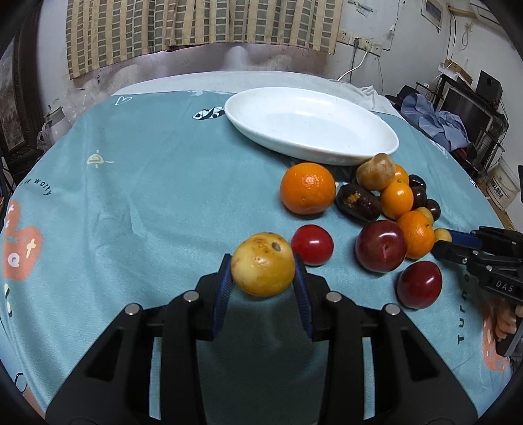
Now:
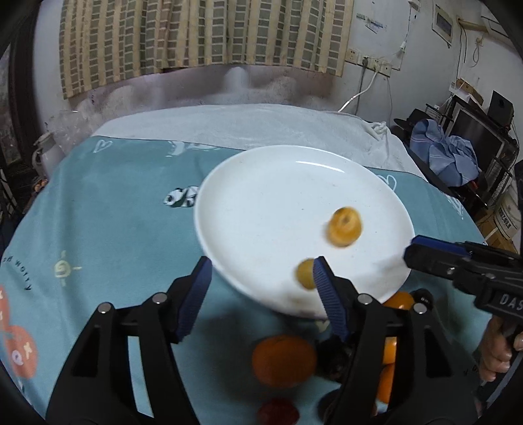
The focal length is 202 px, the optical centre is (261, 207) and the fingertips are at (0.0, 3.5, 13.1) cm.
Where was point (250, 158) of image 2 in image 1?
[262, 93]
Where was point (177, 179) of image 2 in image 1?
[203, 105]
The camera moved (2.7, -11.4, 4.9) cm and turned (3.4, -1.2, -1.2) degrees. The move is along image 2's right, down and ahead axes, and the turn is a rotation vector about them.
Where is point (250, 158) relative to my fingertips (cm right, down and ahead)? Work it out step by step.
Match in image 1: (262, 93)
Lens distortion: too large to triangulate
Depth: about 28.2 cm
Right of the camera: about -1.6 cm
Down from the camera: about -7.0 cm
Offset = (right, down, depth) - fingertips = (-1.6, -7.0, 28.2) - (0.0, 3.5, 13.1) = (-1.6, -10.5, 15.1) cm
Between the fingers? no
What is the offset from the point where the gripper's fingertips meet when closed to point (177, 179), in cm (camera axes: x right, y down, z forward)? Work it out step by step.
Match in image 1: (203, 105)
Lens distortion: too large to triangulate
Depth: about 26.7 cm
Right of the camera: about -12.0 cm
Down from the camera: about -4.0 cm
Offset = (right, down, depth) - fingertips = (-12.0, -4.0, 26.7) - (0.0, 3.5, 13.1) = (-12.0, -7.5, 13.6) cm
Between the fingers? no
